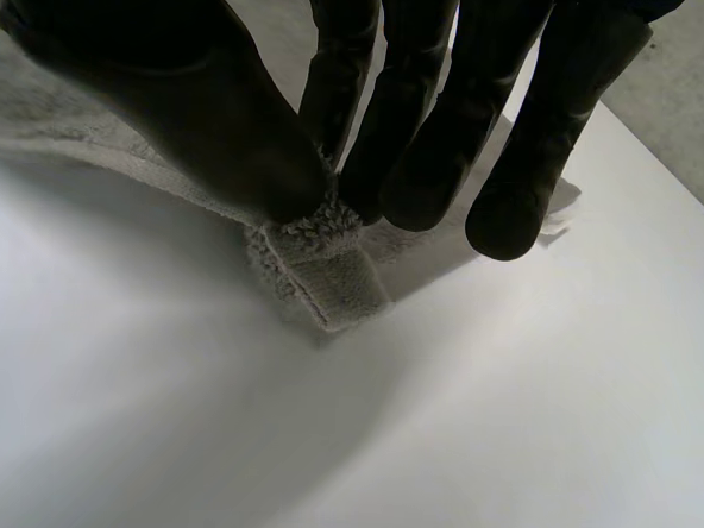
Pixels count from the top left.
So how far is the spot at pixel (36, 296) from the spot at pixel (690, 125)? Use mm. Roughly is fine. Spell it out. Six hundred fifty-six millimetres.
Which one is more distant from the lens: the spot at pixel (690, 125) or the spot at pixel (19, 214)? The spot at pixel (690, 125).
Please identify which of the spot at pixel (250, 382) and the spot at pixel (511, 481) is nearest the camera. The spot at pixel (250, 382).
How far is the spot at pixel (225, 422) to the spot at pixel (511, 481)? Use mm. Roughly is fine. Spell it out. One hundred twenty-eight millimetres.
depth from camera for the spot at pixel (165, 401)
Use mm. Roughly is fine. Spell it out. One hundred fifty-nine millimetres.
Say the depth of the spot at pixel (36, 296). Use mm. Roughly is fine. Spell it out. One hundred fifty-eight millimetres.
